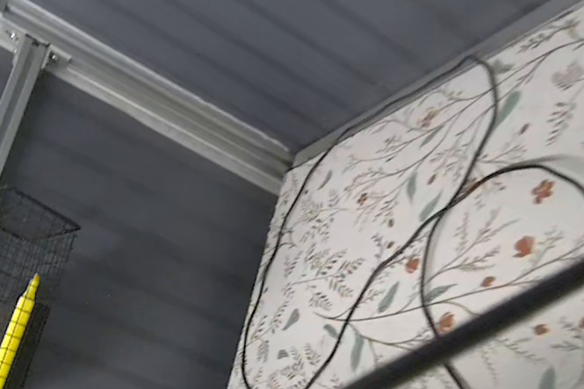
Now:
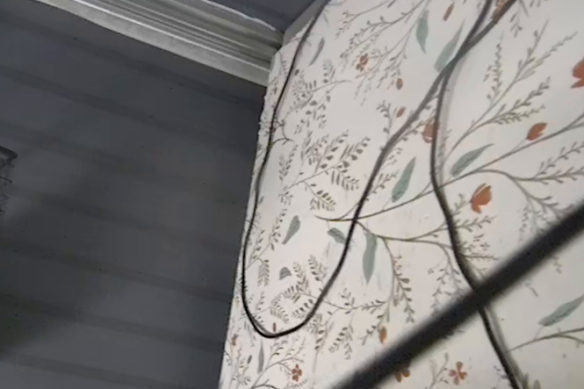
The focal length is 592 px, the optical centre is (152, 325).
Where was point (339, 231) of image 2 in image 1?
[333, 327]
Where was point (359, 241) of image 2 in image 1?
[349, 338]
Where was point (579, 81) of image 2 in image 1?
[518, 253]
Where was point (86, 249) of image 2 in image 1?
[112, 309]
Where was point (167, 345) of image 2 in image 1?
out of view
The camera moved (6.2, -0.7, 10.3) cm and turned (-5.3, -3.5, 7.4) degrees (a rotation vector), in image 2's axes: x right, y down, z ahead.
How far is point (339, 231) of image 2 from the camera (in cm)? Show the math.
Match in image 1: (333, 327)
Lens distortion: small, but non-square pixels can throw off triangulation
Depth: about 47.8 cm
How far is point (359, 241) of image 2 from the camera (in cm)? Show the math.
Match in image 1: (349, 338)
Lens distortion: small
With the camera's turn undone = (349, 338) rotated by (5.3, 3.5, -7.4) degrees = (387, 254)
Parallax in x = 387 - 359 = 28 px
Pixels from centre = 387 - 152 = 235 px
Depth = (focal length * move right - pixels from centre * move ahead) / parallax = (592 * 6.2 - 235 * 10.3) / 28 = (3670.4 - 2420.5) / 28 = 1249.9 / 28 = 44.6 cm
